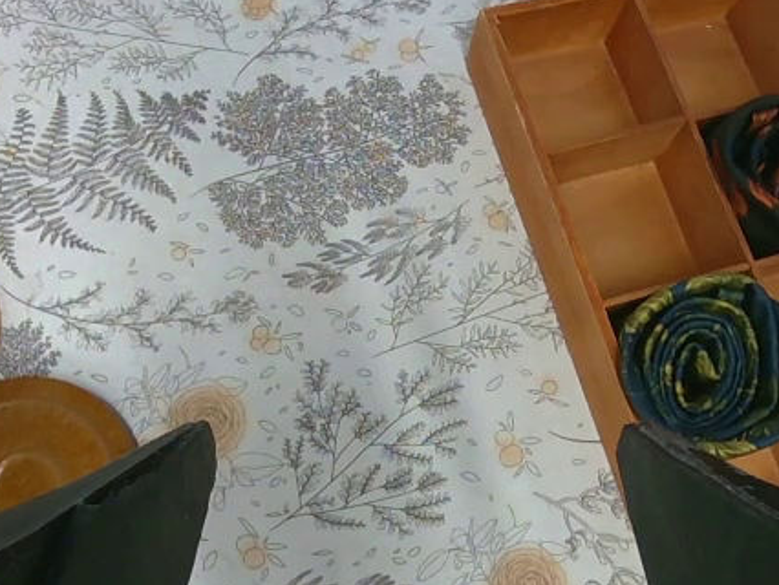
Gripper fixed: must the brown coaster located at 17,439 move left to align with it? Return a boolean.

False

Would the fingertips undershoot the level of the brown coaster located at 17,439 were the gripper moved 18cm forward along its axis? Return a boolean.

False

